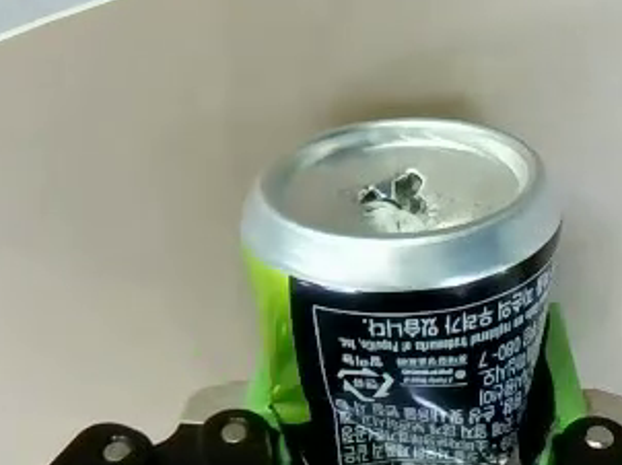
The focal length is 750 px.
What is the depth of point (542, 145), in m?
0.145
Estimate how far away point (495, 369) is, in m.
0.111
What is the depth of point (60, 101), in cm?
13.8
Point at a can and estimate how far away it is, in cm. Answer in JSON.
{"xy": [400, 237], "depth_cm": 10.4}
